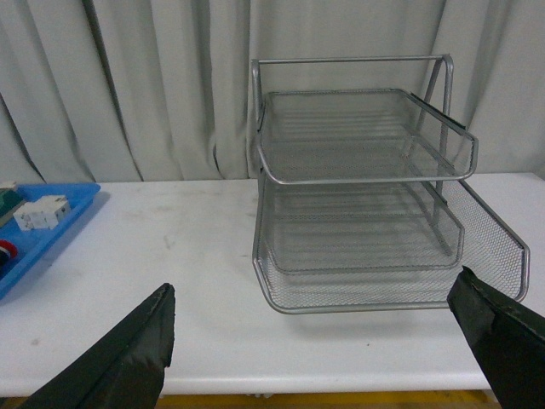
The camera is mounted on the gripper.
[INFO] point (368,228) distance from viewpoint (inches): 22.8
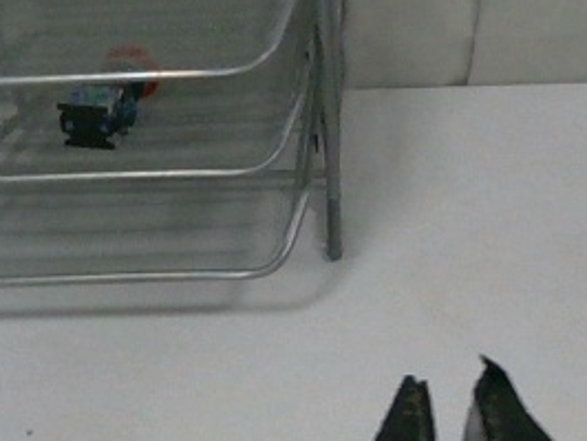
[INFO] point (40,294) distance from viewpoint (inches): 22.3
